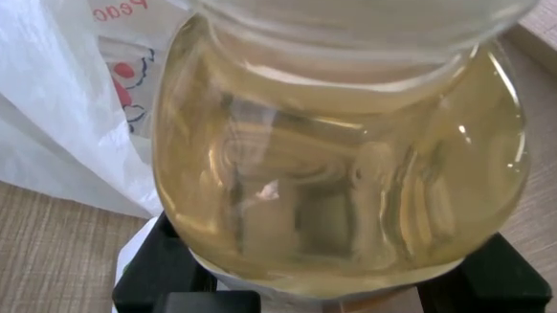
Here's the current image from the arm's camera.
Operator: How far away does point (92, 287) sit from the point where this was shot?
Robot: Around 17.7 centimeters
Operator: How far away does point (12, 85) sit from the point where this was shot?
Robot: Around 18.0 centimeters
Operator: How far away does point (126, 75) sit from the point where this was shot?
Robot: Around 29.2 centimeters
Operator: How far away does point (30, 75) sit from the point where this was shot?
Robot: Around 17.8 centimeters
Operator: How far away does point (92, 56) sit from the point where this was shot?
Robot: Around 18.7 centimeters
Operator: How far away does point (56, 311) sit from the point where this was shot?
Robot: Around 16.2 centimeters
